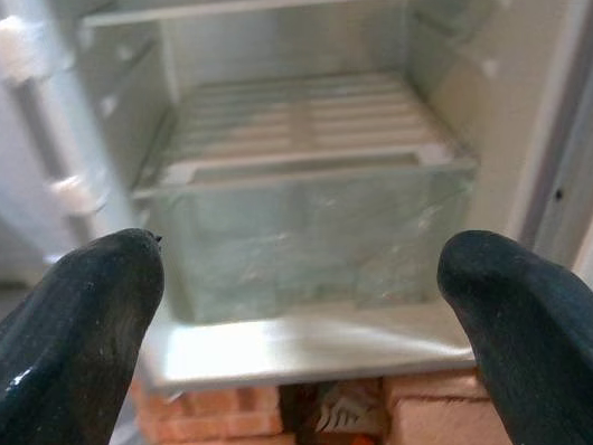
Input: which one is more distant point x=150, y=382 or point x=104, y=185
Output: Point x=150, y=382.
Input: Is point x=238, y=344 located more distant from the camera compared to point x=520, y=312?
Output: Yes.
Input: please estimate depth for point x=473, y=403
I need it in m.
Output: About 0.578 metres.
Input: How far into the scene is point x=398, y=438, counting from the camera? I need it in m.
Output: About 0.558 metres.
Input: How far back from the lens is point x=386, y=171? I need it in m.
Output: About 0.495 metres.
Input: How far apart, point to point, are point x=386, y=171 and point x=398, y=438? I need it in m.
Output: About 0.325 metres.
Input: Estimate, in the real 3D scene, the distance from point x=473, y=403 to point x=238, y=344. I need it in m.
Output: About 0.305 metres.
